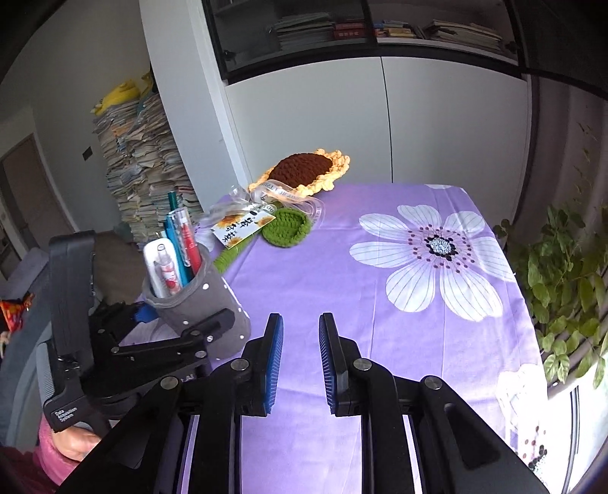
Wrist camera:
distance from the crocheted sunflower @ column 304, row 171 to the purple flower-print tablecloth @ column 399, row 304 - 28.5 centimetres
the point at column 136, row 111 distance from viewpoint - 92.6 centimetres
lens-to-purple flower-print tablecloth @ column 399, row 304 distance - 24.4 centimetres
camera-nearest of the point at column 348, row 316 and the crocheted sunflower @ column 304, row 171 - The point at column 348, row 316
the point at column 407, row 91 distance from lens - 50.5 centimetres
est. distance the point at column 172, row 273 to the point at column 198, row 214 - 106.7 centimetres
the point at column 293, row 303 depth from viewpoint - 27.7 centimetres
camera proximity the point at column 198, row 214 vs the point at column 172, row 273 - The point at column 172, row 273
